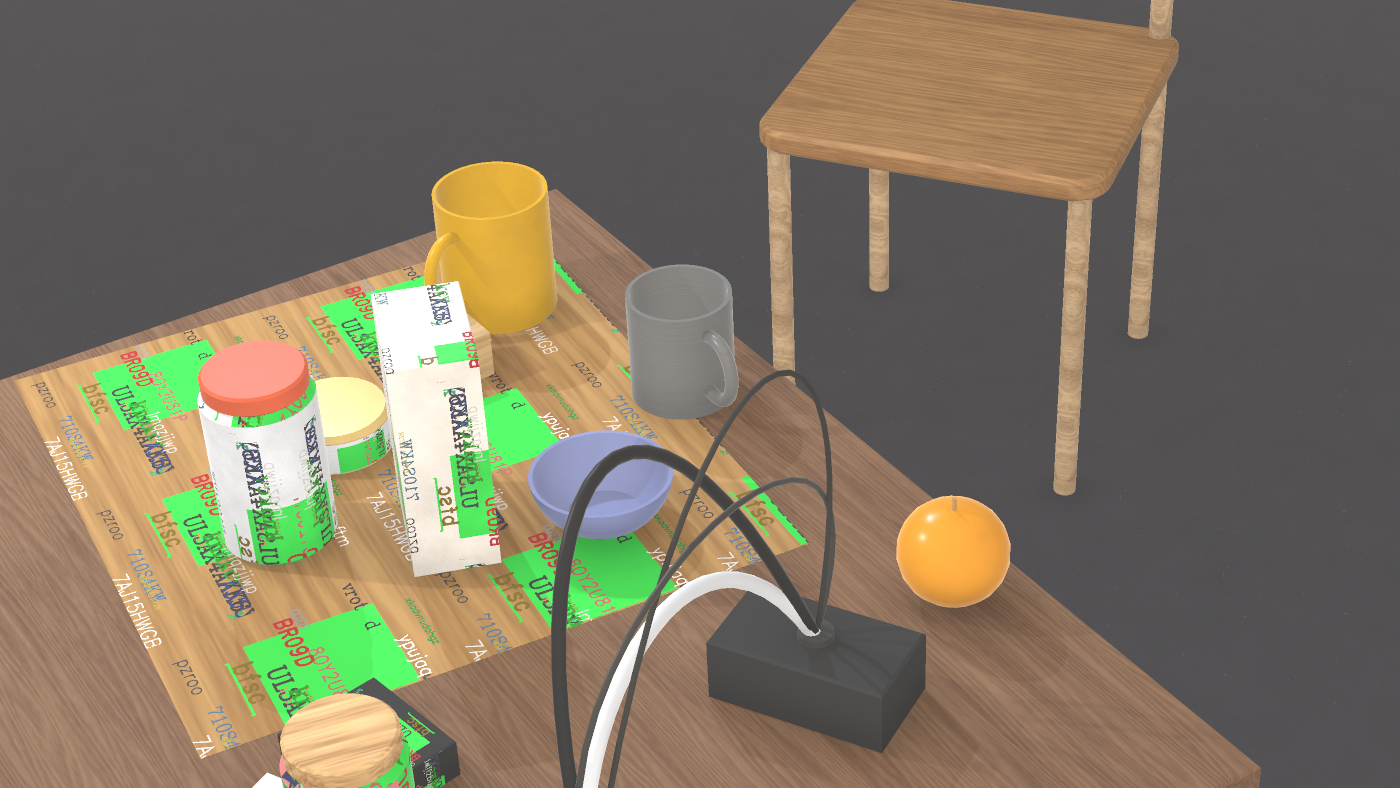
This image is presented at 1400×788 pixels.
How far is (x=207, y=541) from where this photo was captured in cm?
171.8

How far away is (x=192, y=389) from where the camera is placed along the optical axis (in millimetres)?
1876

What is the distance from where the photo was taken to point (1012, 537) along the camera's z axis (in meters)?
3.030

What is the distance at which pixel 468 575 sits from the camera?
65.94 inches

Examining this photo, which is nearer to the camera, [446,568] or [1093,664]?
[1093,664]

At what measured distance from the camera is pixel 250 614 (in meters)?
1.650

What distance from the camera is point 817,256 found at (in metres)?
3.594

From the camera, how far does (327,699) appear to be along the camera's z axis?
1.355 m

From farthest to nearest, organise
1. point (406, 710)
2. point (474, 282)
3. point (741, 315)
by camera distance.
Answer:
point (741, 315) → point (474, 282) → point (406, 710)

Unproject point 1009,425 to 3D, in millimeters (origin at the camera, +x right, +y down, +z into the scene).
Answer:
(410, 42, 3225)

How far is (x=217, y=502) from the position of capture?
168.4cm

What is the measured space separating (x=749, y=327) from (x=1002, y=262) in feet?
1.316

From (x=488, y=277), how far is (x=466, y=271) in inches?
0.71

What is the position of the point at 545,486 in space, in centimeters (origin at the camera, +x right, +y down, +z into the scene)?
(-10.9, 6.5, 171.9)

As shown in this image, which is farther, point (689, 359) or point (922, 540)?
point (689, 359)

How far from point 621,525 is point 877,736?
0.261 m

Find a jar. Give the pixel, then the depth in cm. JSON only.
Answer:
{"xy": [267, 452], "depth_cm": 163.1}

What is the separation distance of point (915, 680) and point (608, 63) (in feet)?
8.909
